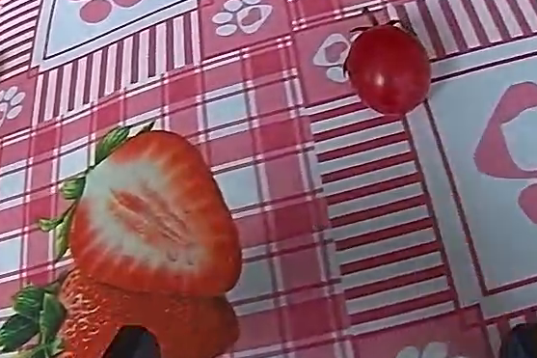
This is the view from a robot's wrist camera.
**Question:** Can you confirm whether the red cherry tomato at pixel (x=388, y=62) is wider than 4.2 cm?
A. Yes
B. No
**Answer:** B.

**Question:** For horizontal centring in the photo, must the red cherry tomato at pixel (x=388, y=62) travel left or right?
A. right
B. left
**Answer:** B.

